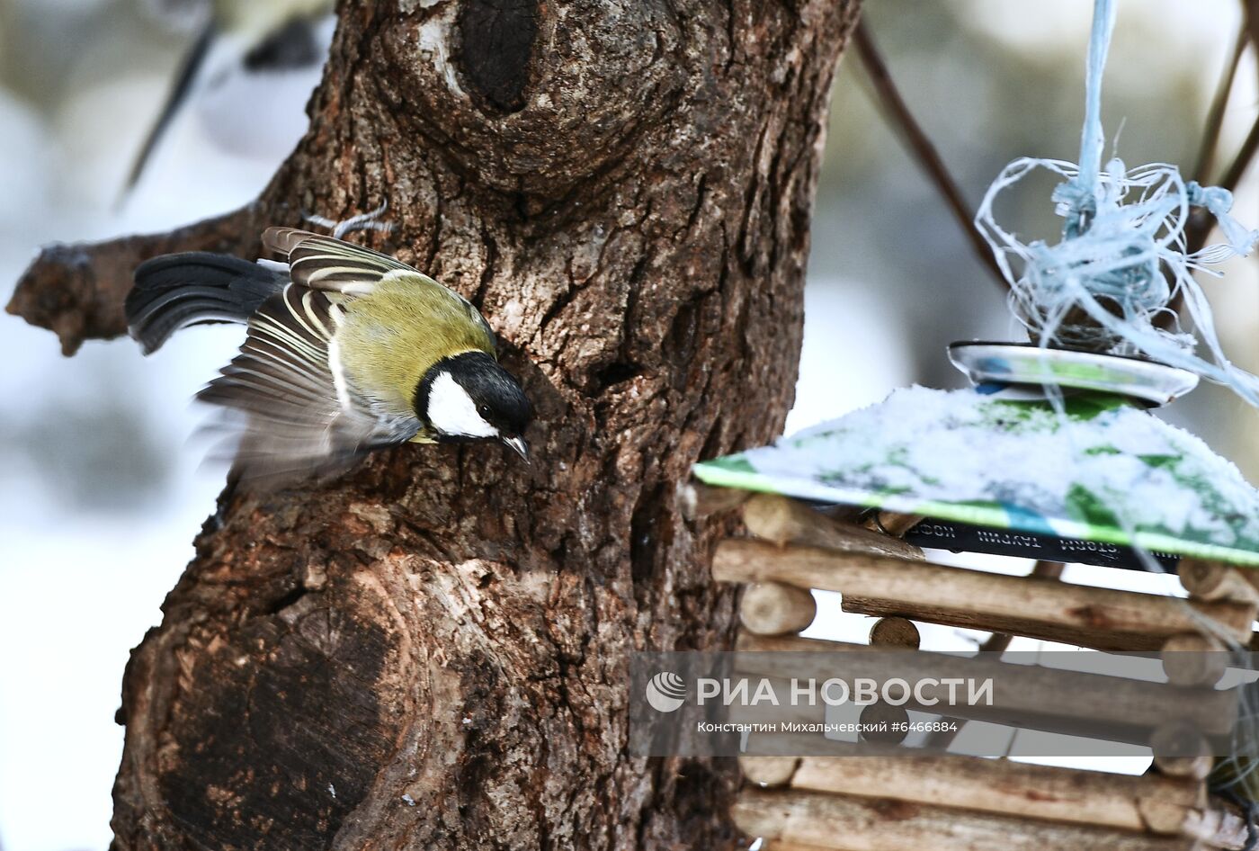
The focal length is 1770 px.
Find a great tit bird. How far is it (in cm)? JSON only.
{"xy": [334, 353], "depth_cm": 60.7}
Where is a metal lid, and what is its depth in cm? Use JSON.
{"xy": [1072, 371], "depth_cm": 46.9}
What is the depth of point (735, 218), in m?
0.624
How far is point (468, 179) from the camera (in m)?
0.610
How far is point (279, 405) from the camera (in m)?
0.578
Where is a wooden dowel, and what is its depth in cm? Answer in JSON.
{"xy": [1010, 687], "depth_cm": 46.5}
